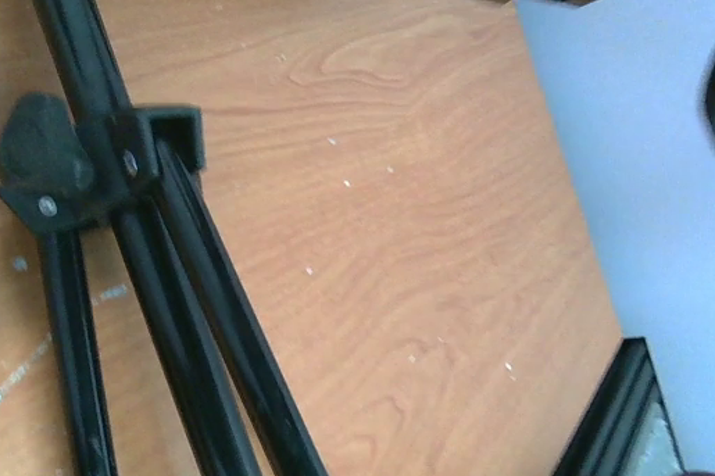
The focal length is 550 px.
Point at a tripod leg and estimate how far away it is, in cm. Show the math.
Pixel: (59, 250)
Edges: (72, 443), (110, 437)
Apparent size = sqrt((110 - 72)**2 + (443 - 437)**2) = 38 px
Physical size ~ 1.1 cm
Depth = focal length * physical size / apparent size = 550 * 1.1 / 38 = 15.9 cm
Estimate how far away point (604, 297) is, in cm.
52.2
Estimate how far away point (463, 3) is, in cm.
41.0
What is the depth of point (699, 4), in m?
0.43
